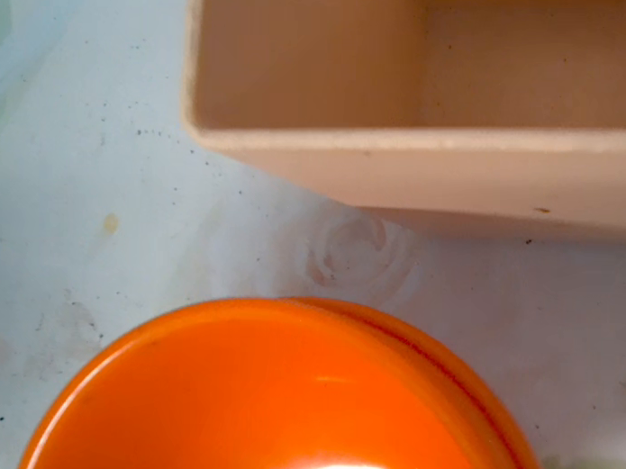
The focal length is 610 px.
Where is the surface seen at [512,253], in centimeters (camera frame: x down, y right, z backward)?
(0.5, 5.7, -16.8)

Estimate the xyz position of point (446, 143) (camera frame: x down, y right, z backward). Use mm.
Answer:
(-12, 18, -82)

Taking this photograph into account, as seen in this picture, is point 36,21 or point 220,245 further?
point 36,21

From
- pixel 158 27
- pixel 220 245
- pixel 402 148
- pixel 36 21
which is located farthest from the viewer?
pixel 36 21

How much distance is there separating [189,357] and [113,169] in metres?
0.128

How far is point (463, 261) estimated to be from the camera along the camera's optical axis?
17.5 centimetres

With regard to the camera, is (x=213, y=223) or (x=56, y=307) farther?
(x=56, y=307)

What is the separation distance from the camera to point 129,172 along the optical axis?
0.779ft

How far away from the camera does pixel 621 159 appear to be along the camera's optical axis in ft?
0.242

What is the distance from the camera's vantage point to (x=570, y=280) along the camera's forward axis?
6.24 inches

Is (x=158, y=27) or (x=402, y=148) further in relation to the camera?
(x=158, y=27)

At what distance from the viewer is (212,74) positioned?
0.103 meters

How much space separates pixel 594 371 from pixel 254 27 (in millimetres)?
115

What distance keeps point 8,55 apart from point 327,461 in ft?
0.667

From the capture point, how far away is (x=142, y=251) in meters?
0.230

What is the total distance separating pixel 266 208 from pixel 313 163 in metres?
0.107

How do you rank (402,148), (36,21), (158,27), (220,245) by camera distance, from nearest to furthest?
(402,148)
(220,245)
(158,27)
(36,21)

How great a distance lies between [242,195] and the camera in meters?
0.215

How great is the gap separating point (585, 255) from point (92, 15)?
0.633ft

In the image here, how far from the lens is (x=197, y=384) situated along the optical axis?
13.0cm

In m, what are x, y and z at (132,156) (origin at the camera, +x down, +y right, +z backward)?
(-0.024, -0.057, -0.237)

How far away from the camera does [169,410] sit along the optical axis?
13.2cm
